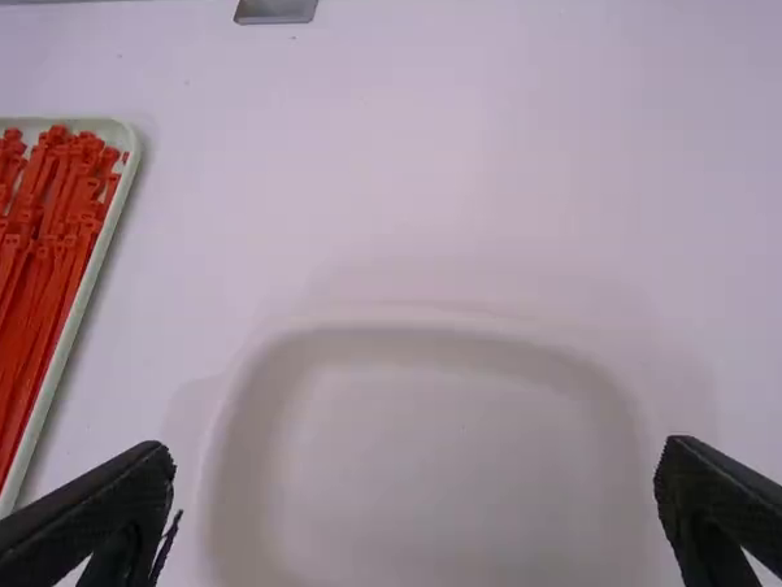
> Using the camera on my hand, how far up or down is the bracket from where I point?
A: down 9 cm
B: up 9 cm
B
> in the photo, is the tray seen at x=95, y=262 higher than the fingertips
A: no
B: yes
B
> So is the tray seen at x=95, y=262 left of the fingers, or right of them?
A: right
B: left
B
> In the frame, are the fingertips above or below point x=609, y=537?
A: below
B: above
B
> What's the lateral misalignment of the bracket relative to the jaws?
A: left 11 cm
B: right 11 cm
A
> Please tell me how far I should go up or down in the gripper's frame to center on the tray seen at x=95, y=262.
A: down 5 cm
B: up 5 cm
A
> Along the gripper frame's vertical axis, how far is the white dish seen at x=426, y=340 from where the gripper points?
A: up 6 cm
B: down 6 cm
B
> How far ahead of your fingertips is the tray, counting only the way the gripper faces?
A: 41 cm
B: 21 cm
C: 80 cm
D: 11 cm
B
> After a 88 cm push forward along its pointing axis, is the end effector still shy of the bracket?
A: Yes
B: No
B
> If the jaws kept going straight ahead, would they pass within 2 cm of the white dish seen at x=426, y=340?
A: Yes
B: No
B
